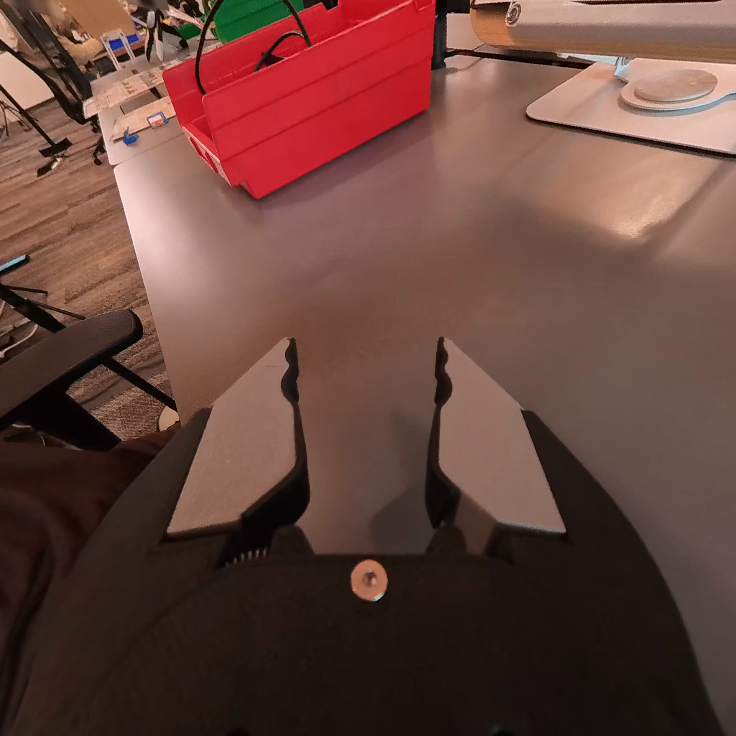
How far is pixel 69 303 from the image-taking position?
1.81 m

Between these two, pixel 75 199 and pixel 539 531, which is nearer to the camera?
pixel 539 531

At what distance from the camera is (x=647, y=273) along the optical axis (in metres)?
0.20

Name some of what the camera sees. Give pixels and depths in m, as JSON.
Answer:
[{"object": "red bin", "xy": [303, 99], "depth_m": 0.324}, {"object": "green bin", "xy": [255, 16], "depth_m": 0.932}, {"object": "black chair", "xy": [59, 366], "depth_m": 0.374}, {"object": "grey table", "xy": [398, 258], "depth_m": 0.262}]

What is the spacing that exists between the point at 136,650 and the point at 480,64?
68.6cm

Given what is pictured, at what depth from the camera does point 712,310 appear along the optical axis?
7.07 inches

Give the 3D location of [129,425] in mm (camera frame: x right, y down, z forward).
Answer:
(-936, 225, 1211)

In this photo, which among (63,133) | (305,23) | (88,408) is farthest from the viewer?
(63,133)

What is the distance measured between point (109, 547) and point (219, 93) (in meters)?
0.38

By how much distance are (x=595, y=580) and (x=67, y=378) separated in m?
0.51

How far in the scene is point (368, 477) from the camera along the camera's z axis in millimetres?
169

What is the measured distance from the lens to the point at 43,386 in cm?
35.9

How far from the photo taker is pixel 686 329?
6.96 inches

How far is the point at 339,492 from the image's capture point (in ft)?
0.55

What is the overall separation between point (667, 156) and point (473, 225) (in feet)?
0.57

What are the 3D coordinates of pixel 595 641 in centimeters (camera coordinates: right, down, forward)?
(3.2, 3.9, 4.4)

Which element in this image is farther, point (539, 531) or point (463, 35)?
point (463, 35)

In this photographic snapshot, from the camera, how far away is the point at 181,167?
488mm
